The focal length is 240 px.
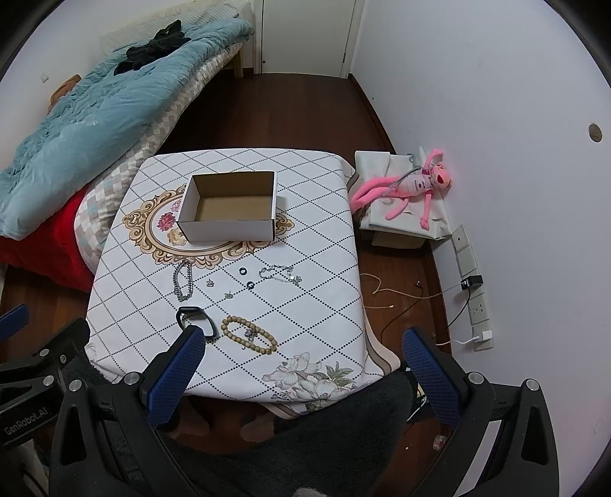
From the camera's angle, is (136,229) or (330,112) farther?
(330,112)

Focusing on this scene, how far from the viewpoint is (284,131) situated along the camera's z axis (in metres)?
1.29

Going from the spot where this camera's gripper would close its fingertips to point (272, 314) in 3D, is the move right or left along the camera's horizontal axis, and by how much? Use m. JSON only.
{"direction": "left", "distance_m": 0.054}

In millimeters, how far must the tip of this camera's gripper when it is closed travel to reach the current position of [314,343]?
262

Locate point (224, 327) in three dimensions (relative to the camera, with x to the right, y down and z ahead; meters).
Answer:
(-0.131, 0.112, 0.361)

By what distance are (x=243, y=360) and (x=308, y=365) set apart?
0.349ft

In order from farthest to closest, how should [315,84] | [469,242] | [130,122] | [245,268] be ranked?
[315,84]
[469,242]
[130,122]
[245,268]

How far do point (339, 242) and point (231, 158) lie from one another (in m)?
0.35

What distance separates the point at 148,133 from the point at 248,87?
4.773 feet

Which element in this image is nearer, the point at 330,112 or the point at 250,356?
the point at 250,356

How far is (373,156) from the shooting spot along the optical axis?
3.046 ft

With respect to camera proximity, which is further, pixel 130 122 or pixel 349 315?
pixel 130 122

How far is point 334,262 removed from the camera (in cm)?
43.7

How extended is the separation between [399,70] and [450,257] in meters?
1.08

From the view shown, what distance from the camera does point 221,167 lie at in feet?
1.71

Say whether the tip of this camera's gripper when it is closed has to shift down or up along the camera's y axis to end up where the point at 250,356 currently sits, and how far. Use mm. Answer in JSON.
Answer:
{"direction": "down", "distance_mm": 119}

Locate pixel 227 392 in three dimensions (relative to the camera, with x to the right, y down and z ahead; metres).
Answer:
(-0.122, 0.213, 0.320)

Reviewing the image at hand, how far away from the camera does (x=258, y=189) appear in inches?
18.59

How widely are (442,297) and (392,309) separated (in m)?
0.21

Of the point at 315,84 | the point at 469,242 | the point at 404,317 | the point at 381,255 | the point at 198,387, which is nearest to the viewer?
the point at 198,387

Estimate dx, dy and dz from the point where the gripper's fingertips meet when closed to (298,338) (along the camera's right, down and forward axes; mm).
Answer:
(-11, 93, 242)

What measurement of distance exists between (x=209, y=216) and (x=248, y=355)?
28.5cm

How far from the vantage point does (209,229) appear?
0.39 m

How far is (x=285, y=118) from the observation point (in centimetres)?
136.4

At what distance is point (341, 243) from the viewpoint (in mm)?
454

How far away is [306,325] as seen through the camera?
0.38 meters

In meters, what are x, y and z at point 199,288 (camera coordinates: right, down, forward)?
(-0.187, 0.051, 0.391)
